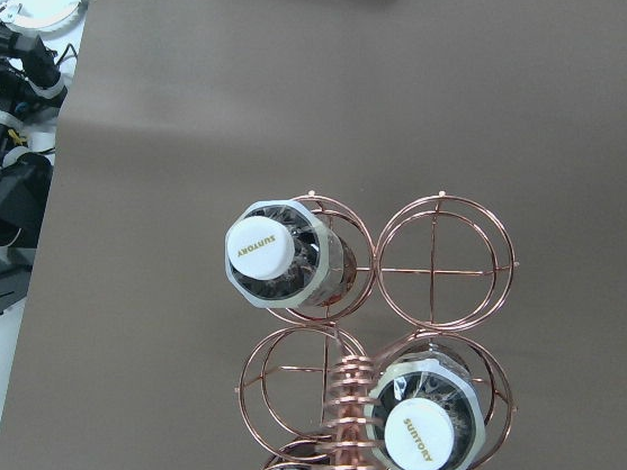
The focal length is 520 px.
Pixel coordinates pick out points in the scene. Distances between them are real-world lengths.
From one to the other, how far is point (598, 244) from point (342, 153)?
0.275 metres

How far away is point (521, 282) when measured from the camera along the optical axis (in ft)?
1.746

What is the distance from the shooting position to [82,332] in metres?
0.562

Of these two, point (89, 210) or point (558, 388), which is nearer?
point (558, 388)

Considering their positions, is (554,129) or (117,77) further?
(117,77)

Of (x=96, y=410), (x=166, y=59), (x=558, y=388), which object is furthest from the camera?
(x=166, y=59)

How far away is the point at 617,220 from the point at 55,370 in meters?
0.608

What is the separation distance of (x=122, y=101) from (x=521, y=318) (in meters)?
0.490

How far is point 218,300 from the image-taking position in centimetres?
55.5

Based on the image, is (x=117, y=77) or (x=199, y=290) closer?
(x=199, y=290)

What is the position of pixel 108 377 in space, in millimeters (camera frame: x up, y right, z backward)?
(-153, -219, -553)

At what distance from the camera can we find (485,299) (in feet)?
1.736

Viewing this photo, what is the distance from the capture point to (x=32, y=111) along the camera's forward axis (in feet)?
2.256

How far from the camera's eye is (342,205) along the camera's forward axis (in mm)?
551

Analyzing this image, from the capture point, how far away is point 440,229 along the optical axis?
0.547 metres

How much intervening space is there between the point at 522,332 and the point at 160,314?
376 millimetres

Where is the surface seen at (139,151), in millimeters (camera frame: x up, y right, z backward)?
(93, -195, -584)

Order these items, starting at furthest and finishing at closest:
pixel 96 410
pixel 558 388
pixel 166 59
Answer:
pixel 166 59
pixel 96 410
pixel 558 388

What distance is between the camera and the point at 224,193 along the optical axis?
57.0cm

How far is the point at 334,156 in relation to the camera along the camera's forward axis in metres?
0.566

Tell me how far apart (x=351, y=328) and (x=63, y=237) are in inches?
13.10

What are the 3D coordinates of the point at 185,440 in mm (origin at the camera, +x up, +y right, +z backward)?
(-214, -134, -538)

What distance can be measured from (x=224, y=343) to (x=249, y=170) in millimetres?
188
